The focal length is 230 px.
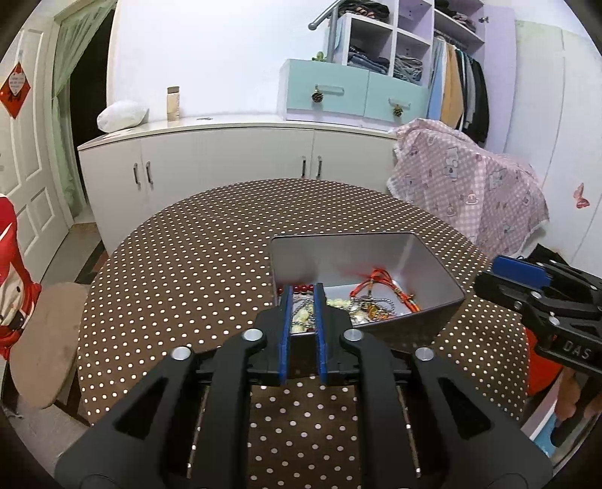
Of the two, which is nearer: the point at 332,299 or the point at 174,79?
the point at 332,299

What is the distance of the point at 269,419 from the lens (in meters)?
0.118

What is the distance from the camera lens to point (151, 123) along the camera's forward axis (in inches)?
38.90

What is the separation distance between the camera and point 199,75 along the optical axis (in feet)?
3.248

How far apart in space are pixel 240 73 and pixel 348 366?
1.389 m

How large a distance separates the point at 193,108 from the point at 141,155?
502mm

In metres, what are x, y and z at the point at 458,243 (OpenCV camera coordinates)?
(0.257, 0.019, 0.321)

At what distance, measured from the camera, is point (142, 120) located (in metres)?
1.024

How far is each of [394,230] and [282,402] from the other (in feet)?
0.951

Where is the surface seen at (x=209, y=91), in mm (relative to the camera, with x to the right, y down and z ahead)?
(-526, -793, 1057)

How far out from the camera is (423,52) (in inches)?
33.20

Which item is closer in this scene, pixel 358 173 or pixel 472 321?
pixel 472 321

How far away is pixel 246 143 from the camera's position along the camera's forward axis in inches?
33.98

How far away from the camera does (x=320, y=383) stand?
0.477ft

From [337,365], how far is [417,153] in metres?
1.080

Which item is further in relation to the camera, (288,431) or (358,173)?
(358,173)

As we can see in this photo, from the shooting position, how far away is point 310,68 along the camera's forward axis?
2.652ft

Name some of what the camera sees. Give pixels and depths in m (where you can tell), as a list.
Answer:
- metal tin (433,260): 0.182 m
- red-orange cord (380,278)
